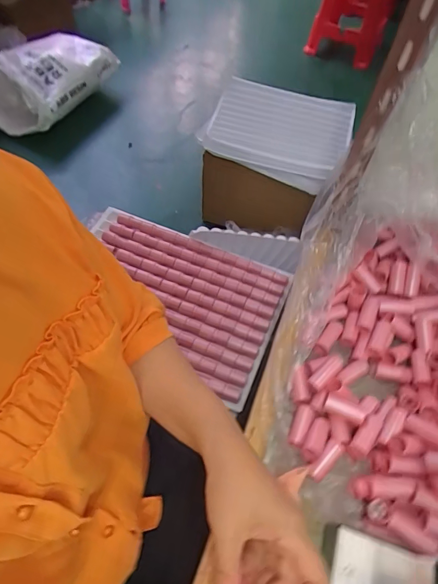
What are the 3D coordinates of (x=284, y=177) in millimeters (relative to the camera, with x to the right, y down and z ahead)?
(202, -351, 1199)

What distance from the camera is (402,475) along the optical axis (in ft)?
1.405

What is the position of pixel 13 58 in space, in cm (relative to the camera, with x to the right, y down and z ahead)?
(-86.2, -98.2, 164.2)

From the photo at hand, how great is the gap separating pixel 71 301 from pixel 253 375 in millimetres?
493

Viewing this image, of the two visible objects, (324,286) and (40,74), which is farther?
(40,74)

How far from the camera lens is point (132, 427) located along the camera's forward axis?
0.414 meters

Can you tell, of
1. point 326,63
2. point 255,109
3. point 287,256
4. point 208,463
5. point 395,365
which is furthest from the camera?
point 326,63

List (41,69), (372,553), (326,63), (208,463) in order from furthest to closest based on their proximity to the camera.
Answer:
(326,63) → (41,69) → (372,553) → (208,463)

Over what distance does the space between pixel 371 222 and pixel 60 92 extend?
1.641 metres

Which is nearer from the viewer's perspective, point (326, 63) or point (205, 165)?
point (205, 165)

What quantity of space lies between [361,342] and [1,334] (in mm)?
434

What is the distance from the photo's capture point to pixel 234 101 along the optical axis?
1.270 metres

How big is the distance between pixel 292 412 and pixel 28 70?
5.904 feet

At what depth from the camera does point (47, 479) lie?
0.858 feet

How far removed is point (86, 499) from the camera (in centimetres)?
30.8

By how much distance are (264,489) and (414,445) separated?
0.215m

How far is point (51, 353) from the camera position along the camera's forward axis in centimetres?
26.7

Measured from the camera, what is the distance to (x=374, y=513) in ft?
1.321

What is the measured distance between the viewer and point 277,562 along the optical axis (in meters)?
0.308

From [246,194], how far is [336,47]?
1660 millimetres

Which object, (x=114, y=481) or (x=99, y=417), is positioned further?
(x=114, y=481)

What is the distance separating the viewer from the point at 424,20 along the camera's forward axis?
40.3 centimetres

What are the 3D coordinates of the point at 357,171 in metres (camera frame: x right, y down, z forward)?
(0.188, -0.163, 0.531)
